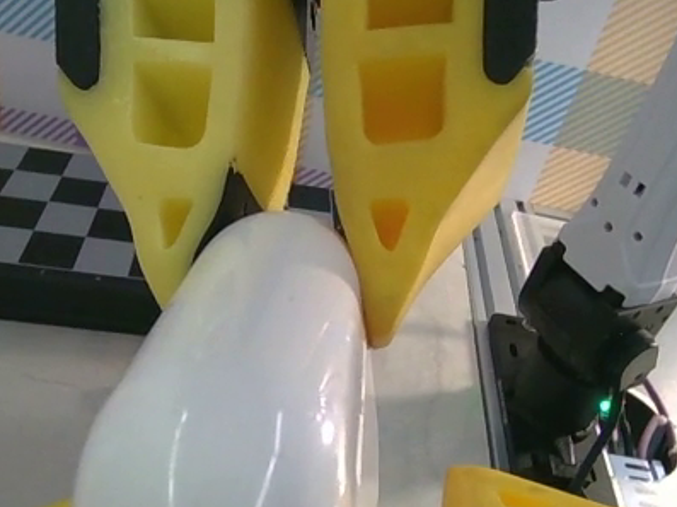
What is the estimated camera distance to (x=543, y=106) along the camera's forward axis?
2.334 feet

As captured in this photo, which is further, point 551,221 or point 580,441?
point 551,221

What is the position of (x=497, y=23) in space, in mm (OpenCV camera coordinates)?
(18, -27, 79)

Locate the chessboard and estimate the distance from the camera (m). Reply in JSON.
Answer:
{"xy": [34, 224], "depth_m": 0.514}

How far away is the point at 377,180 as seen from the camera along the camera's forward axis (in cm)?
8.2

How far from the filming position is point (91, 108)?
0.279ft

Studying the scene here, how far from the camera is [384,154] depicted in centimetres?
8.2

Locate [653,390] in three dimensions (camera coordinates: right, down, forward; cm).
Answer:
(26.0, 11.2, 55.8)

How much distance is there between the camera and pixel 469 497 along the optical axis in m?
0.080

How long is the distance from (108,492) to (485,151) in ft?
0.180

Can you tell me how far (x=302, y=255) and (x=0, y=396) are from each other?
43.0 centimetres

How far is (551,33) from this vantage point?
0.666 meters

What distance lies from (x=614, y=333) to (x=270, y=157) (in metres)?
0.364

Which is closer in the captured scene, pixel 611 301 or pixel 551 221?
pixel 611 301

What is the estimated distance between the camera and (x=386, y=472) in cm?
45.1

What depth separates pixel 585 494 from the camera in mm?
463

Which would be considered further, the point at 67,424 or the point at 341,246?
the point at 67,424

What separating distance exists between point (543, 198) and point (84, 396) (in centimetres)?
54.7
